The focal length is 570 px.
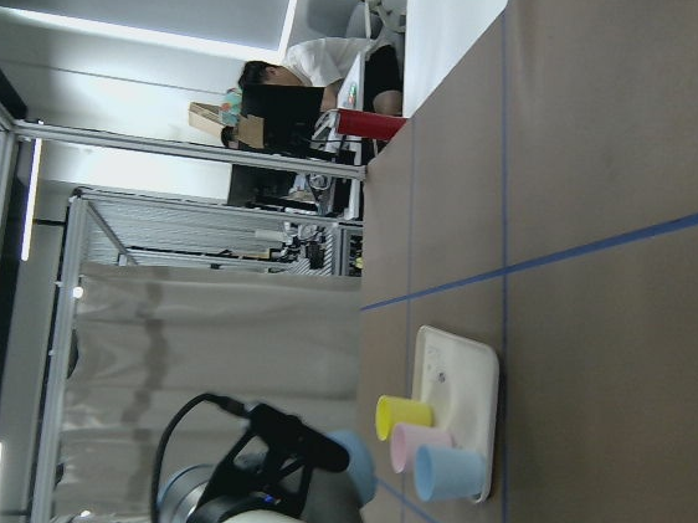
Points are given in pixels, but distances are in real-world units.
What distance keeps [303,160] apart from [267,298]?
0.69m

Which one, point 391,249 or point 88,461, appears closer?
point 391,249

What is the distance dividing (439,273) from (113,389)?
1.40m

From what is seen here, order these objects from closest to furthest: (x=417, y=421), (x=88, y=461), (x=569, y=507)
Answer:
(x=569, y=507), (x=417, y=421), (x=88, y=461)

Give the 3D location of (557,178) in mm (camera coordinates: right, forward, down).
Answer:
(249, 689, -100)

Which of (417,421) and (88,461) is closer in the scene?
(417,421)

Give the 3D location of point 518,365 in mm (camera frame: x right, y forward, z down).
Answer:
(219, 741, 135)

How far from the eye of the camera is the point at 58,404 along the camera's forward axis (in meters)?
1.90

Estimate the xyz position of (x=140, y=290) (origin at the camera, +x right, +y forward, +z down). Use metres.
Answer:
(-0.729, 2.011, 0.100)

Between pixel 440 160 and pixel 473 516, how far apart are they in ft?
2.00

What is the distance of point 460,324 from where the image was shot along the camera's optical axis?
927 millimetres

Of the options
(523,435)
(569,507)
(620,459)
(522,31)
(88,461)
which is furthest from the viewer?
(88,461)

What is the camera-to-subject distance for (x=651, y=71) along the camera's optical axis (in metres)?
0.55

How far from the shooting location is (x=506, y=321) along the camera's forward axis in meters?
0.78

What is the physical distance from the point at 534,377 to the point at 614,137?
29.4 centimetres

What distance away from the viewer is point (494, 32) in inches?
35.09

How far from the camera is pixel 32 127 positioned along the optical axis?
1.44 metres

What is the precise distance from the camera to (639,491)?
516 mm

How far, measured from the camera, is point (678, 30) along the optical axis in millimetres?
517

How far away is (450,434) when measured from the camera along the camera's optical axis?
0.92m

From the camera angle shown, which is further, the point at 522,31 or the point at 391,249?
the point at 391,249

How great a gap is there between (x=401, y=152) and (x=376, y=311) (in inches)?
15.16

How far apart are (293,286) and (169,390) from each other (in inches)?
22.25
